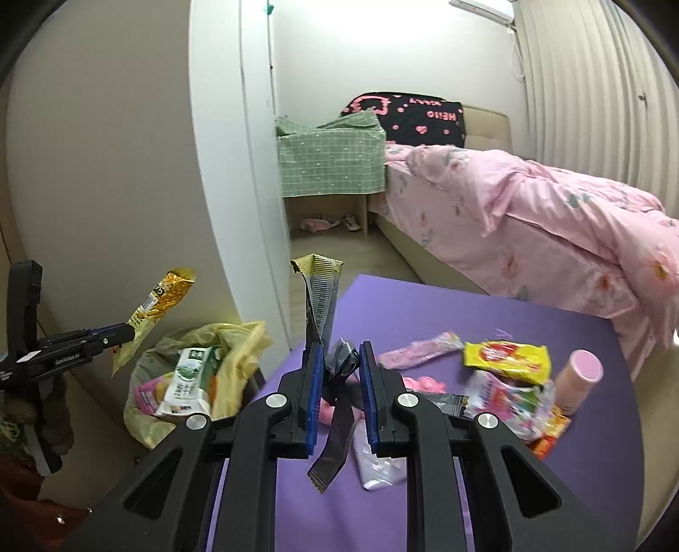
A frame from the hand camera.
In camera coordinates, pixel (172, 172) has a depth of 11 inches.
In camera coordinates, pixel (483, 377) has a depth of 10 inches.
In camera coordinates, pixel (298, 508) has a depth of 7 inches.
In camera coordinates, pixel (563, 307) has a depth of 17 inches.
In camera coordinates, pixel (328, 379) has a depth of 5 inches.
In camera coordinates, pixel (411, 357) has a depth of 12 inches.
